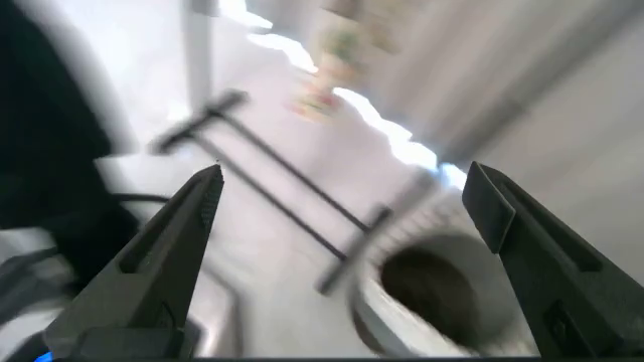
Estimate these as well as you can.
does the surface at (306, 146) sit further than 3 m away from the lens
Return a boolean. False
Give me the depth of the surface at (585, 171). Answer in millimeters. 1060 mm
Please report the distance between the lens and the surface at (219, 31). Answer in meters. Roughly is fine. 1.39 m
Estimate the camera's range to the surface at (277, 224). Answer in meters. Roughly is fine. 1.08 m
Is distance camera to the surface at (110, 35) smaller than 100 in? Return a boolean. True
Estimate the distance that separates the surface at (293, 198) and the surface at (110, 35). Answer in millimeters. 946 mm
